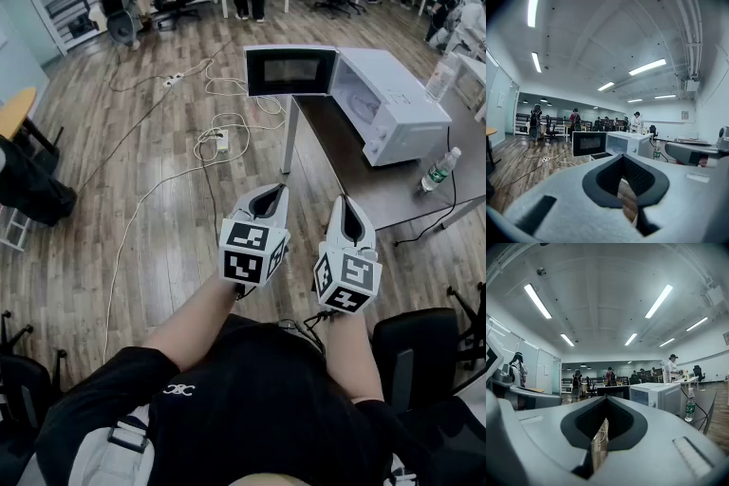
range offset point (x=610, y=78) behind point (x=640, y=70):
1.92 m.
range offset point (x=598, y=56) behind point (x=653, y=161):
2.39 m.
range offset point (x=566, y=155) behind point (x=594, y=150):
1.31 m.
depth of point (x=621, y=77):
3.51 m.
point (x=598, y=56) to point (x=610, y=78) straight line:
1.49 m.
